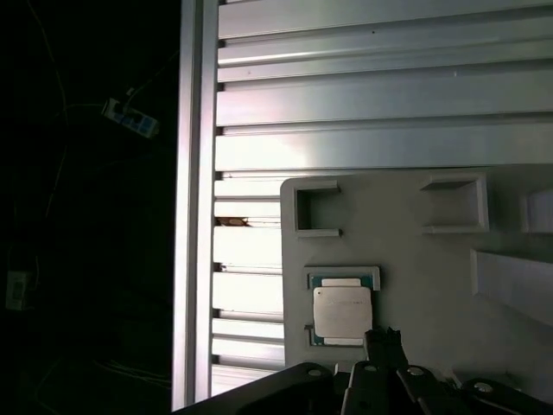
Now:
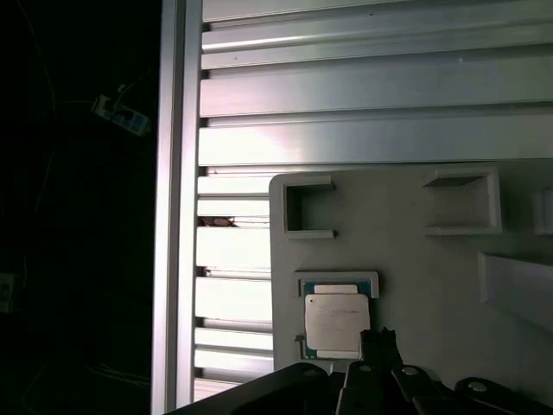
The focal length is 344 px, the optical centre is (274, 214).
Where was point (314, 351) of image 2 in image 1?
[322, 338]
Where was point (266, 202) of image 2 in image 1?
[277, 204]
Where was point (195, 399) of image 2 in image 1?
[212, 385]
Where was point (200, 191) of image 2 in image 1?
[216, 194]
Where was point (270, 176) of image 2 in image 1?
[282, 180]
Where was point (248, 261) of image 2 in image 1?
[261, 258]
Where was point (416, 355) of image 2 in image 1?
[414, 342]
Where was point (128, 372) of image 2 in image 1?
[137, 368]
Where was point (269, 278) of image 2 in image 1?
[280, 273]
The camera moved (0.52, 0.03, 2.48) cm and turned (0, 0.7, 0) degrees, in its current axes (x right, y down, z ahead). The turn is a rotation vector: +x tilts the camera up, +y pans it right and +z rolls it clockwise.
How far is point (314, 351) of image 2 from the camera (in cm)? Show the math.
In image 1: (322, 338)
Lens distortion: small
Corrected for the turn = (322, 338) rotated by (0, -0.7, 0) degrees = (318, 338)
Disparity in y = 338 - 351 = -13 px
Pixels from centre = 338 - 214 = 124 px
Depth = (focal length * move down - pixels from centre * move ahead) / disparity = (344 * 0.03 - 124 * 2.48) / (-13) = (10.32 - 307.52) / (-13) = -297.2 / (-13) = 22.9 cm
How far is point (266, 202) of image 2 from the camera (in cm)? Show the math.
In image 1: (277, 204)
Lens distortion: small
Corrected for the turn = (277, 204) rotated by (0, -0.7, 0) degrees = (273, 204)
Disparity in x = 273 - 266 = 7 px, too small to triangulate
Depth by eye ~ 25.7 cm
